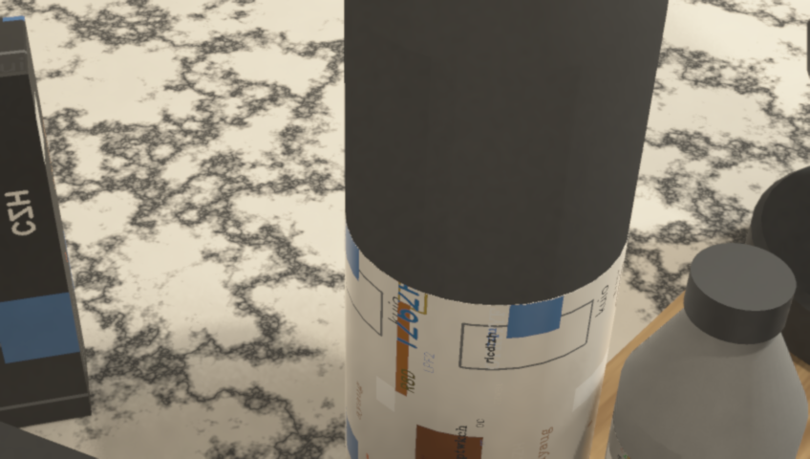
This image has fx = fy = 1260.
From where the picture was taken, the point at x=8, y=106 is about forty-three centimetres away.
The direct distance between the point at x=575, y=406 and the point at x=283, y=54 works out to forty-two centimetres.
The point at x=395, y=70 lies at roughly thirty-two centimetres from the camera.
